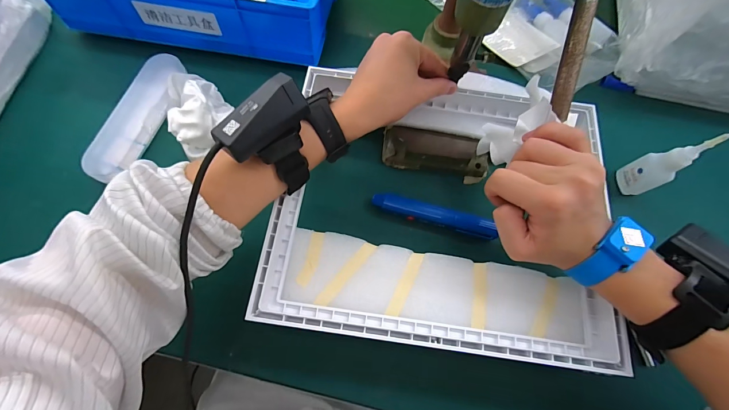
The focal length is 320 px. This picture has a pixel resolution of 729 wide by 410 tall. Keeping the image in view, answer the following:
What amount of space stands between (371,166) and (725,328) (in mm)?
323

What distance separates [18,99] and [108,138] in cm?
14.8

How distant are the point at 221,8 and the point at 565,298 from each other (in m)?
0.48

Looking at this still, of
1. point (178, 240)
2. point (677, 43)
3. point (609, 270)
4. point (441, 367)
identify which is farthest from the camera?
point (677, 43)

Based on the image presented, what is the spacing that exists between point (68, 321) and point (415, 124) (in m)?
0.34

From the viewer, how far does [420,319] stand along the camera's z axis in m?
0.30

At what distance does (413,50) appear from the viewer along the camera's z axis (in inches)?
11.62

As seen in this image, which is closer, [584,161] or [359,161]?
[584,161]

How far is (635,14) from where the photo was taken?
408mm

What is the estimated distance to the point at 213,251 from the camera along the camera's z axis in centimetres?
26.8

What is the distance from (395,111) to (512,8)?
326mm

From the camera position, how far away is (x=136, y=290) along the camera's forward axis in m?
0.23

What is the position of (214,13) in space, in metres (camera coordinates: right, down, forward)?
(-0.177, -0.227, 0.380)

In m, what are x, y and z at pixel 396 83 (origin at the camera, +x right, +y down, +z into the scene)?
(0.029, -0.111, 0.294)

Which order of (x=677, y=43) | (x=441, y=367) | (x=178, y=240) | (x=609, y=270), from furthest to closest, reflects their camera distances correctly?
(x=677, y=43) → (x=441, y=367) → (x=609, y=270) → (x=178, y=240)

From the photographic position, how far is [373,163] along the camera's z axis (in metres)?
0.39

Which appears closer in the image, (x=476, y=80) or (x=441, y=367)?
(x=441, y=367)

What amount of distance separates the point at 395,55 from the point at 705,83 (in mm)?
379

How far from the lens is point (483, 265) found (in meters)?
0.32

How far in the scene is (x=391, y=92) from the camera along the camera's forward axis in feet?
0.96

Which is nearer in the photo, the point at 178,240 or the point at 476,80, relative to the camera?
the point at 178,240

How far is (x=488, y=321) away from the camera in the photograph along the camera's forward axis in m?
0.30

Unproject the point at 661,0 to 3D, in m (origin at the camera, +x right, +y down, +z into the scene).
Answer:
(0.338, -0.232, 0.364)
